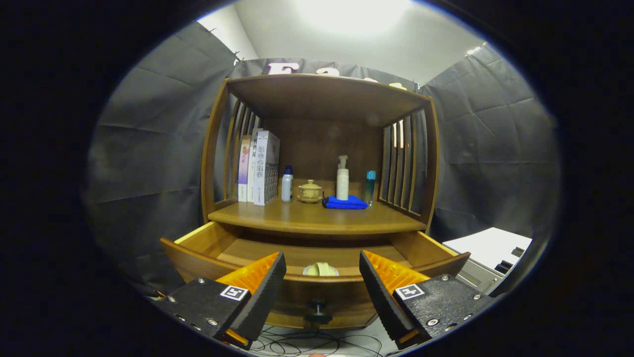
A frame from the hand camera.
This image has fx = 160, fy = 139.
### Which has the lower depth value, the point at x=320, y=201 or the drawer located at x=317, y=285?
drawer located at x=317, y=285

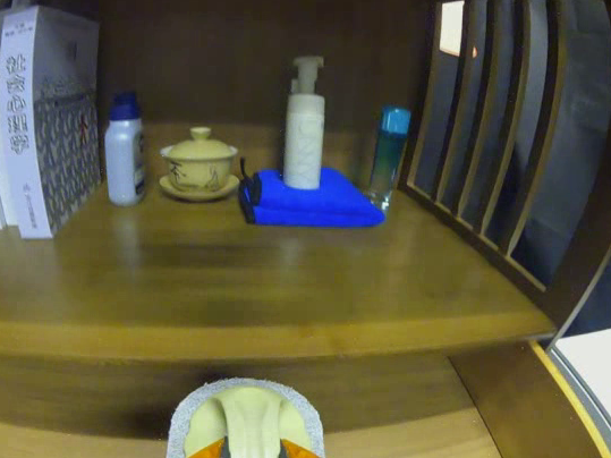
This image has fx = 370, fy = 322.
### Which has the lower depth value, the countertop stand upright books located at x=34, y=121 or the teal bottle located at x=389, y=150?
countertop stand upright books

